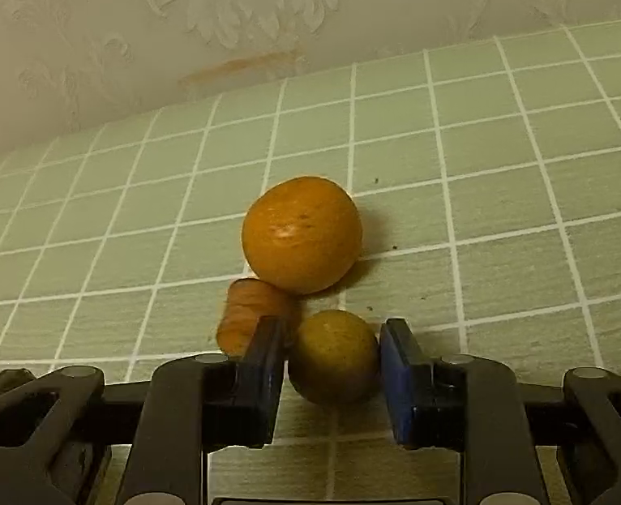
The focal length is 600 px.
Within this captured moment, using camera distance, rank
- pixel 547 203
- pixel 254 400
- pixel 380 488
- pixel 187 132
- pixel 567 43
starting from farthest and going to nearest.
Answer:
pixel 187 132
pixel 567 43
pixel 547 203
pixel 380 488
pixel 254 400

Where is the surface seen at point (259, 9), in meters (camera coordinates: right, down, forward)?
(-0.029, -0.134, 0.314)

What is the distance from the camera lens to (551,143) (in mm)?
219

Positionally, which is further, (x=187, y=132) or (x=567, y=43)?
(x=187, y=132)

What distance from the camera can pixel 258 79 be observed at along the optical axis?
0.342 meters

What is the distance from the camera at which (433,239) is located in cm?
20.4

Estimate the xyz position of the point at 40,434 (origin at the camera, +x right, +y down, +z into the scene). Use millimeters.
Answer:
(-36, 25, 73)

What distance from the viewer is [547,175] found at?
0.208m

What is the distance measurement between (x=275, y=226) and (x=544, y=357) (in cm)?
8.9

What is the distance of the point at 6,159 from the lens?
1.165 ft

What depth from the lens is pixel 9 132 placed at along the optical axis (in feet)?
1.271

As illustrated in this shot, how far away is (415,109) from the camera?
261mm

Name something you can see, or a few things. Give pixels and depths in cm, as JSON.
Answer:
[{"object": "yellowish fruit", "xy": [335, 356], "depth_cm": 13.7}, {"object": "tangerine", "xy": [300, 232], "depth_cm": 18.1}]

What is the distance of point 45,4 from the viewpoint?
318 mm

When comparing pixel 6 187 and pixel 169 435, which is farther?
pixel 6 187

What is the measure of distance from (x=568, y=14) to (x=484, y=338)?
0.722ft

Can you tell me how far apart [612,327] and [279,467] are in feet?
0.333

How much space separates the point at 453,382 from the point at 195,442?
0.046m
